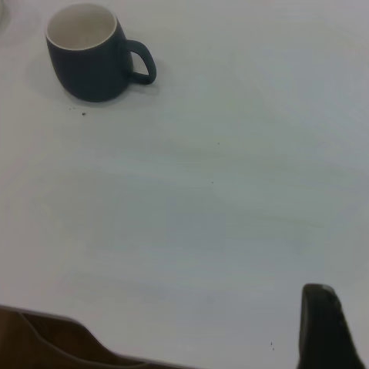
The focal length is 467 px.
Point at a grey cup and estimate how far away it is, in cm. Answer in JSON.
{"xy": [87, 65], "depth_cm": 51.8}
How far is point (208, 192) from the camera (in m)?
0.52
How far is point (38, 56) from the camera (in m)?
0.62
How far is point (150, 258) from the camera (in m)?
0.49
